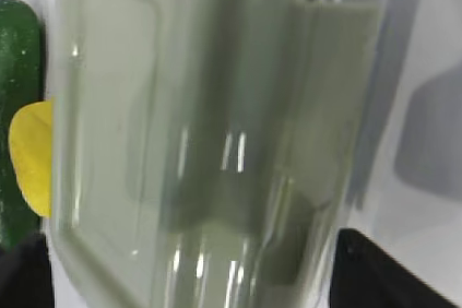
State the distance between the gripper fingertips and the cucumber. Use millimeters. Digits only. 229
